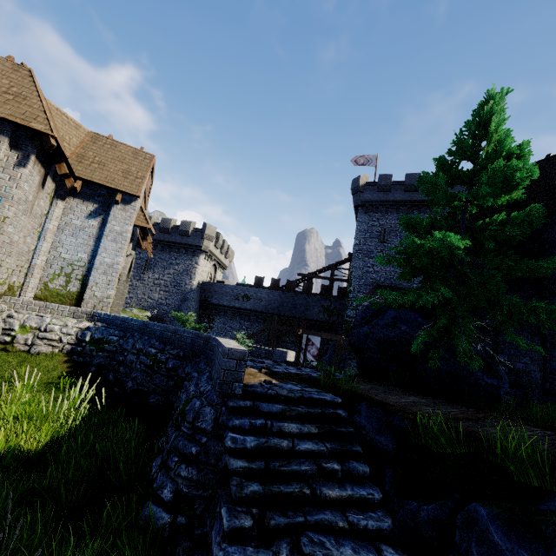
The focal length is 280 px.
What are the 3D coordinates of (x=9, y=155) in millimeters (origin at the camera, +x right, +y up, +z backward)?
(-8488, 3893, -8805)

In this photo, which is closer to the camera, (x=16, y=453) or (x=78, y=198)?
(x=16, y=453)

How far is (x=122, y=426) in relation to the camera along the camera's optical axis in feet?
20.8

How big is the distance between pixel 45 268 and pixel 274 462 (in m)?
12.3

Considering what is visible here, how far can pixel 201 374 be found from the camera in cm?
653

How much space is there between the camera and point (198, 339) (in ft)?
26.0

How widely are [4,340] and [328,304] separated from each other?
2568 centimetres

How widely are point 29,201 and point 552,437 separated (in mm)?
15302

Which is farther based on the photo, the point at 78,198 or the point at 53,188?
the point at 78,198

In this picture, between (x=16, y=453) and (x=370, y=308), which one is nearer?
(x=16, y=453)

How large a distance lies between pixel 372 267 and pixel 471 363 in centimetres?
2200

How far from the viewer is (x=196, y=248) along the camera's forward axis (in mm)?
33344

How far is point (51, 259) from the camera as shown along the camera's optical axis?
37.5 feet

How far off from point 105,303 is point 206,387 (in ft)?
30.1

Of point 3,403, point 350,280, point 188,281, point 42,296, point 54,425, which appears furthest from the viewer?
point 188,281

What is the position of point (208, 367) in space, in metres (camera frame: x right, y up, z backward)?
(-1.74, -2.27, -7.01)

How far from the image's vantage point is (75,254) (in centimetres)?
1180

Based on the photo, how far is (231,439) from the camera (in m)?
4.10

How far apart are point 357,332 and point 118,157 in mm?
13676

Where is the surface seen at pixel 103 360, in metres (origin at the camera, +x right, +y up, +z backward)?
(-5.60, -2.64, -8.94)

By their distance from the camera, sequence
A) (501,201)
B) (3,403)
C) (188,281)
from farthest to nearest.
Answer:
1. (188,281)
2. (501,201)
3. (3,403)

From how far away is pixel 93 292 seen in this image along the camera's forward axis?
1179 cm

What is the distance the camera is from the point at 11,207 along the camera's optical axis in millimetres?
8734
